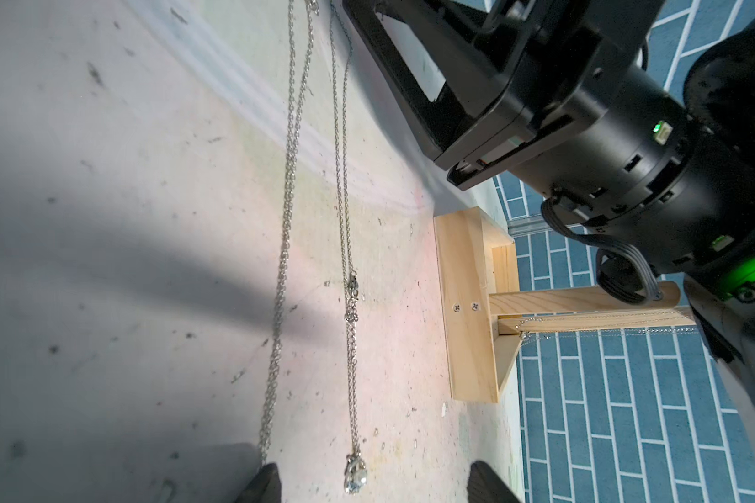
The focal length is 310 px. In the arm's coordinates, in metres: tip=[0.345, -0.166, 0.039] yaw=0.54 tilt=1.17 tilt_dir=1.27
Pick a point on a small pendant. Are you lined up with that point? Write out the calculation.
Small pendant: pixel (355, 472)
Where the gripper would land, going straight down: (298, 452)
Offset right in the image ≈ 0.036 m
Offset up in the image ≈ -0.017 m
Image right, in the arm's axes = (cos(yaw), sin(yaw)) = (cos(0.54), sin(0.54)) = (0.858, 0.514)
Image up, in the arm's axes = (-sin(yaw), cos(yaw)) = (-0.514, 0.858)
Move = offset right · image right + offset up · image up = 0.036 · (0.858, 0.514) + (-0.017) · (-0.514, 0.858) = (0.040, 0.004) m
Target = tip + move = (0.345, -0.166) + (0.040, 0.004) = (0.385, -0.162) m
Distance to move = √(0.040² + 0.004²) = 0.040 m
Lined up (within 0.02 m)? 0.040 ≥ 0.02, so no
